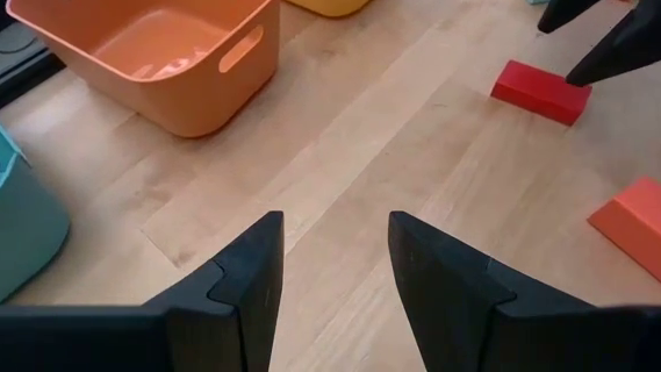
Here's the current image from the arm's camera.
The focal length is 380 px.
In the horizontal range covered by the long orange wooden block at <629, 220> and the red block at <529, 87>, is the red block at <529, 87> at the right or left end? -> Left
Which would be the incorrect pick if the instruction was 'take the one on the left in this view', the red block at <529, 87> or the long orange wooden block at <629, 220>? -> The long orange wooden block
